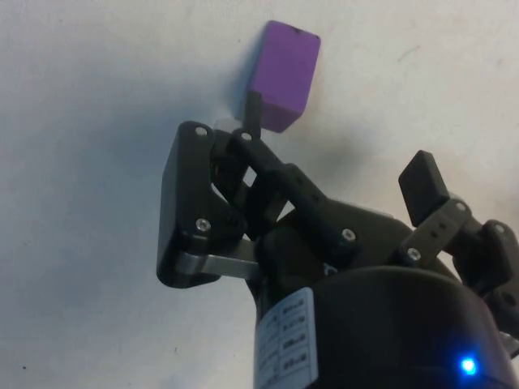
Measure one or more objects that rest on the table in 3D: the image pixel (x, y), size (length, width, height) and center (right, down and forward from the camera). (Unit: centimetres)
purple block: [286, 62], [5.3, 2.9, 3.0], [0.9, -5.7, 25.8] cm

